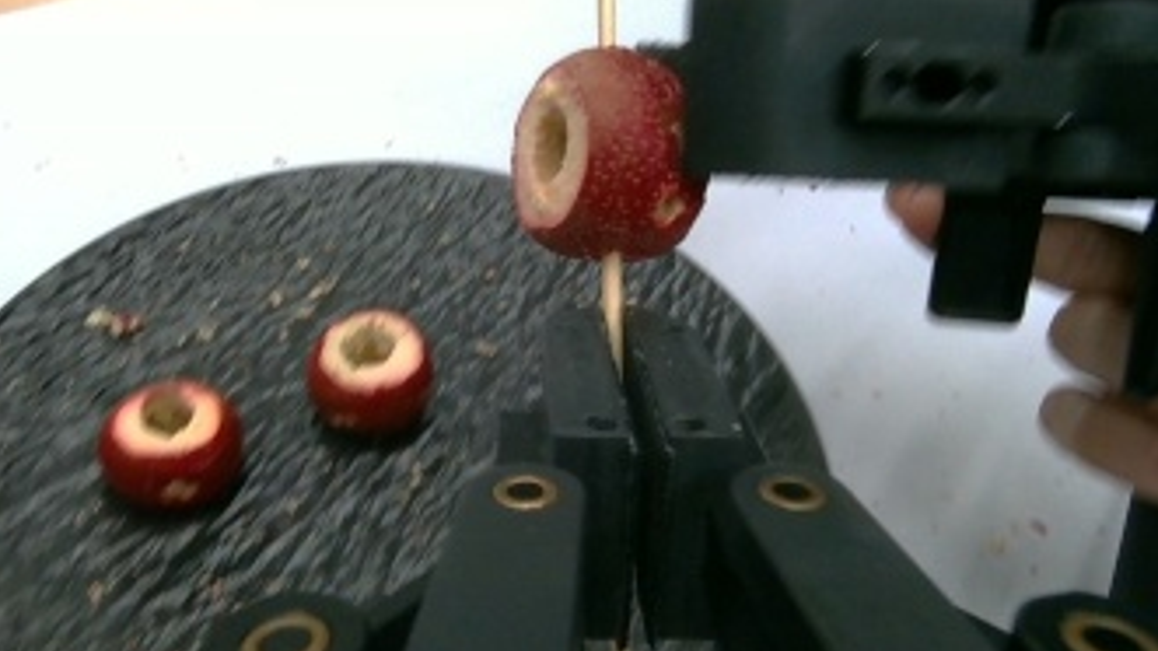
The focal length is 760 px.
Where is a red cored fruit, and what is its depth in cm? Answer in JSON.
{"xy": [606, 155], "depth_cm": 8.4}
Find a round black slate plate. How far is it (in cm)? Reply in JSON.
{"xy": [5, 607], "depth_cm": 14.4}
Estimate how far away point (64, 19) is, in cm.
33.4
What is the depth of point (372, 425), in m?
0.184
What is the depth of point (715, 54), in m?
0.092
